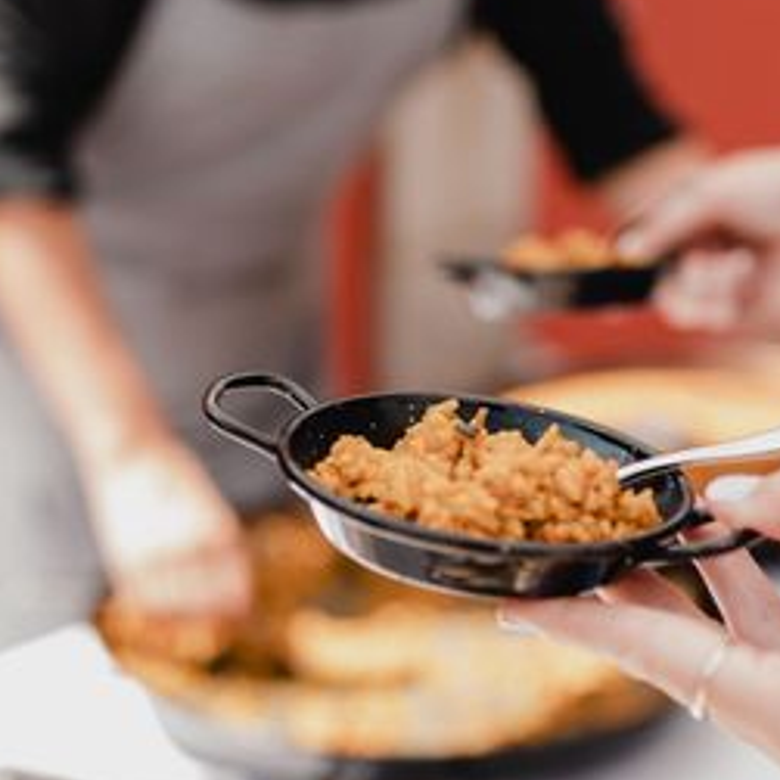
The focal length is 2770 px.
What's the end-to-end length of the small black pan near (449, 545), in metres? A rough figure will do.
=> 0.15
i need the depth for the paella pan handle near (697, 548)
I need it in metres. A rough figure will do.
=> 0.75
